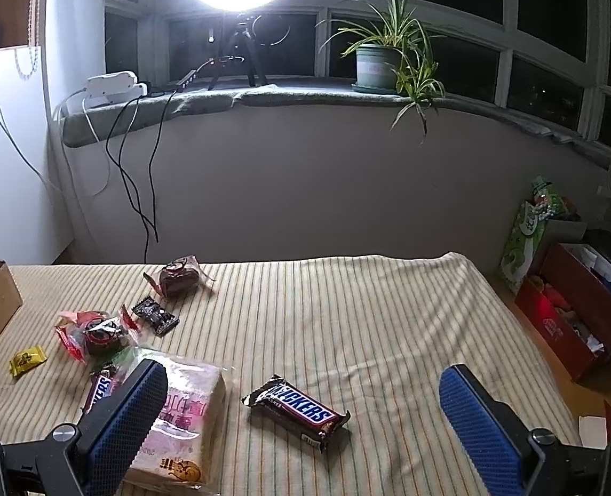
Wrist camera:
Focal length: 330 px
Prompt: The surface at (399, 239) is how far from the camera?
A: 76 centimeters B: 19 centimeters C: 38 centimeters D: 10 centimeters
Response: A

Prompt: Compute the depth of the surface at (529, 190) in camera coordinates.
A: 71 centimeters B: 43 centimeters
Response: A

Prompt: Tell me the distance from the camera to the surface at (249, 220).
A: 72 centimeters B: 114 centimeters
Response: A

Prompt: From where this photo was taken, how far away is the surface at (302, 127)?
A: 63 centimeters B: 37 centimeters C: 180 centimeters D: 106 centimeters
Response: A

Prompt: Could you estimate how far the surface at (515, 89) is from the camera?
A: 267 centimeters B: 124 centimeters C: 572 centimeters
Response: B

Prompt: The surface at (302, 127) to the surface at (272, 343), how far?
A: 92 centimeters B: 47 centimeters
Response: B

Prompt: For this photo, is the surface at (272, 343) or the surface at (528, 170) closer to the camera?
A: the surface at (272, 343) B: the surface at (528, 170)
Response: A

